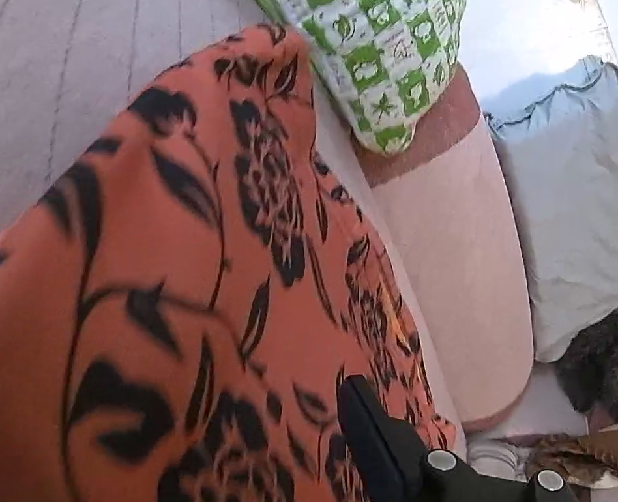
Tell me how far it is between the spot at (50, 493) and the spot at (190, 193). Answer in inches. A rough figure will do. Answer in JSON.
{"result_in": 4}
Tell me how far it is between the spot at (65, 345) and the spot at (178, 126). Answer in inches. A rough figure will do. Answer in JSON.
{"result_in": 3}
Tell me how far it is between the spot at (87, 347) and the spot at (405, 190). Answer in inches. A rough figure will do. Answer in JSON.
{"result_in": 21}
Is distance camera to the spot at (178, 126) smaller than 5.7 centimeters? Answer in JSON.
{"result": false}
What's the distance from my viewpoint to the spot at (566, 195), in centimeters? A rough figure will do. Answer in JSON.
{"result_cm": 68}
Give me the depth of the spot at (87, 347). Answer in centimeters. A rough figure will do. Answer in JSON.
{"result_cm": 7}
